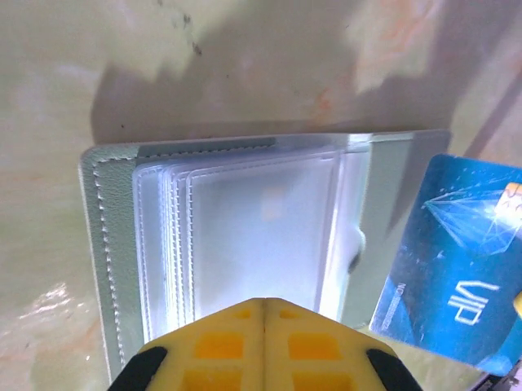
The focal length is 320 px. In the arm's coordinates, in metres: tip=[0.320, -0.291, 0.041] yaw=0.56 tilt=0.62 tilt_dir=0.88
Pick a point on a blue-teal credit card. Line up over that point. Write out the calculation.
Blue-teal credit card: at (453, 283)
Spot straight below the gripper: (244, 276)
Offset right in the picture ≈ 0.070 m
Offset up in the picture ≈ -0.010 m
Picture right, in the arm's axes = (cos(yaw), sin(yaw)) = (cos(0.56), sin(0.56)) = (0.847, 0.531)
Picture up, in the arm's axes = (-sin(yaw), cos(yaw)) = (-0.531, 0.847)
Move = offset right · picture right + offset up · picture up = 0.070 · (0.847, 0.531) + (-0.010) · (-0.531, 0.847) = (0.065, 0.029) m
Goal = tip + move = (0.320, -0.291) + (0.065, 0.029) = (0.385, -0.262) m
Length of the move = √(0.065² + 0.029²) = 0.071 m
Already lined up (within 0.02 m)? 0.071 ≥ 0.02, so no
